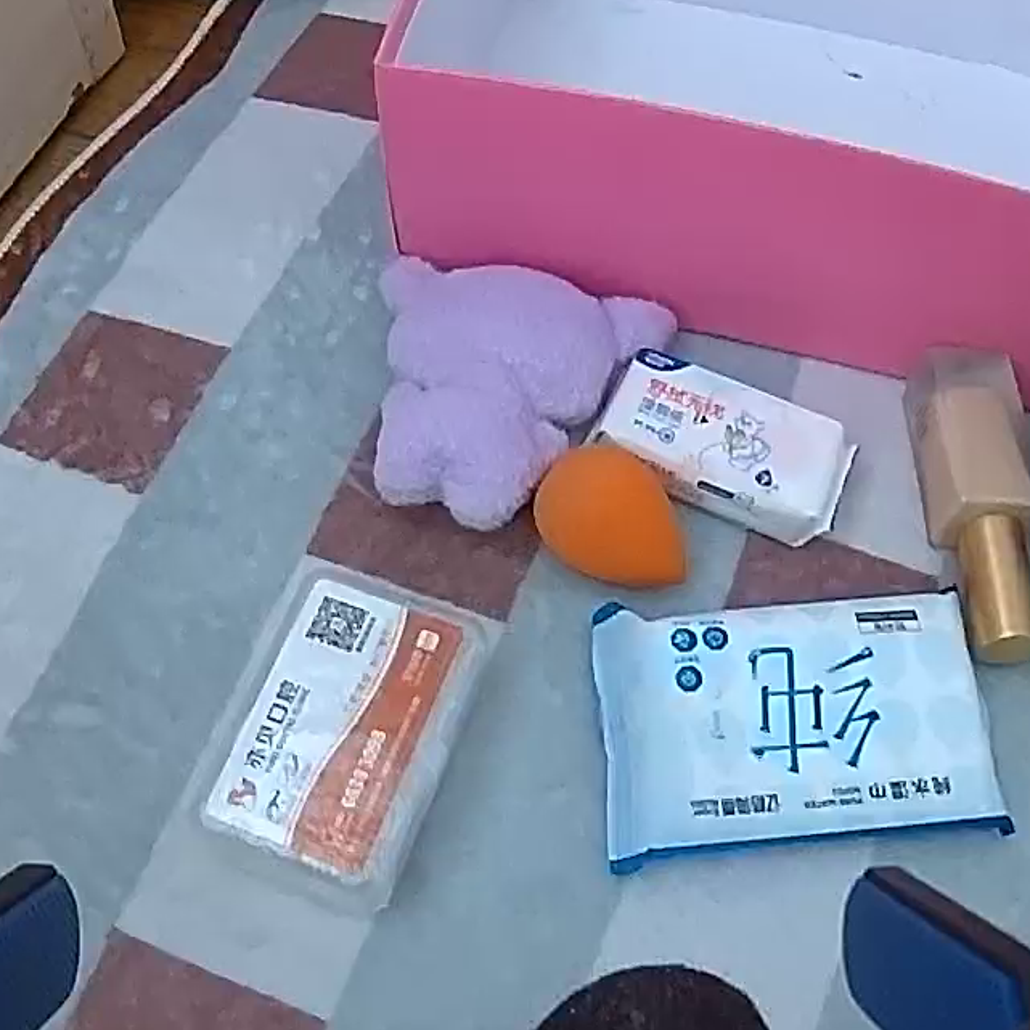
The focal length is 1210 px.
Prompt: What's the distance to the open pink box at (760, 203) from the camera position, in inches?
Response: 14 inches

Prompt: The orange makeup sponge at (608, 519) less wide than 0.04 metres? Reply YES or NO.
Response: NO

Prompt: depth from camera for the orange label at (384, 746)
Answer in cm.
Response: 33 centimetres

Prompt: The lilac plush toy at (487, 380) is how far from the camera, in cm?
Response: 39 centimetres

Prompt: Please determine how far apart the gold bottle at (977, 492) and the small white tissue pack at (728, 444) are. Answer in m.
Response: 0.09 metres

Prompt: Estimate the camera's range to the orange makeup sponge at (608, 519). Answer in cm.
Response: 37 centimetres

